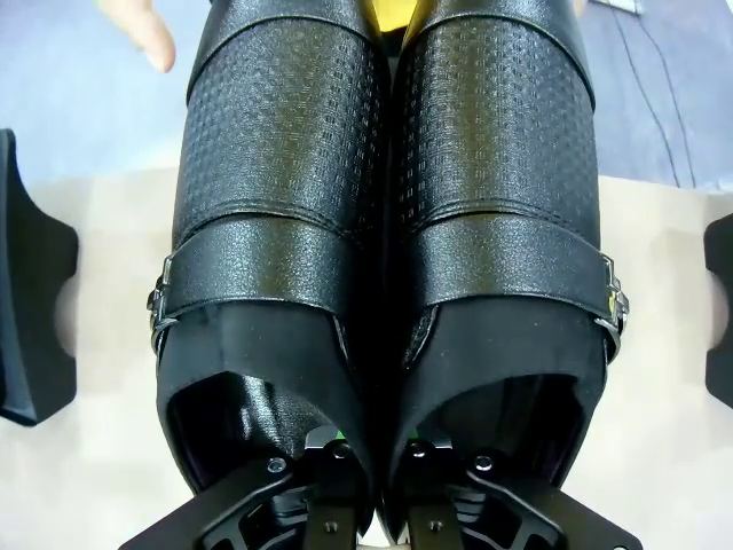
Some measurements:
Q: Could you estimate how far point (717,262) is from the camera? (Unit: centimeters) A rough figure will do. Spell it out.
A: Twenty-nine centimetres
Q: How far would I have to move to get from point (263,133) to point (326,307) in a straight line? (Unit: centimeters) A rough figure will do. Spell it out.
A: Five centimetres
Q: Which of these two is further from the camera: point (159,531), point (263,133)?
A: Point (263,133)
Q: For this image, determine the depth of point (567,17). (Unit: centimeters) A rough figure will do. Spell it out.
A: Eleven centimetres
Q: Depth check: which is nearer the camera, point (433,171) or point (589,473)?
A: Point (433,171)
